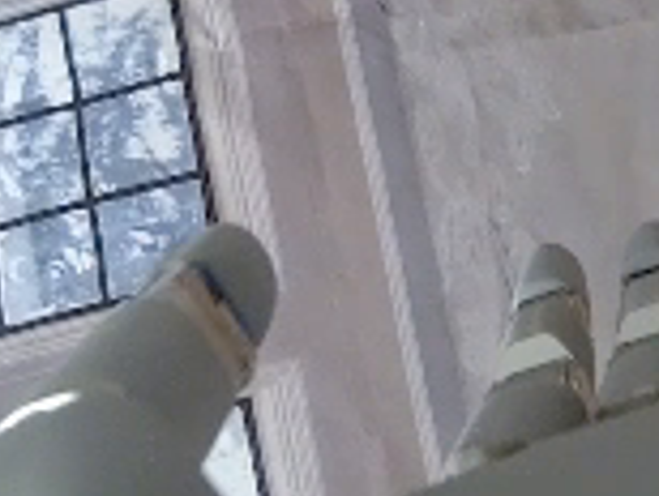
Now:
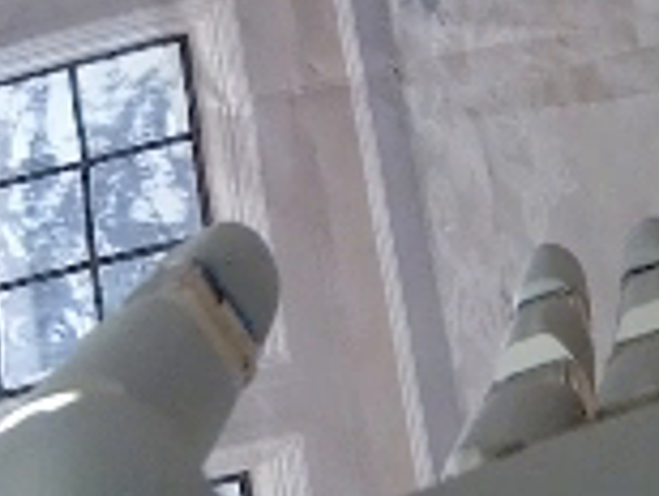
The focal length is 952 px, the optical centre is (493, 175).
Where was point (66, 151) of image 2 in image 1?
[59, 92]
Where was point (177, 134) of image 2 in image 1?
[168, 73]
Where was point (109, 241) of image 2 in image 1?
[105, 180]
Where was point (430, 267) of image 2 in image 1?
[419, 196]
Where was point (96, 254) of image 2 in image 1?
[92, 193]
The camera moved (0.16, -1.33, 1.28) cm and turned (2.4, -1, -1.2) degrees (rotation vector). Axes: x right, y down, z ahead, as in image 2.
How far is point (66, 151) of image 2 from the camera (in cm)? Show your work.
In image 1: (59, 92)
Lens distortion: small, but non-square pixels can throw off triangulation
Estimated depth ≈ 52.9 cm
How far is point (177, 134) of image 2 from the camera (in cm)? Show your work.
In image 1: (168, 73)
Lens distortion: small, but non-square pixels can throw off triangulation
Estimated depth ≈ 52.3 cm
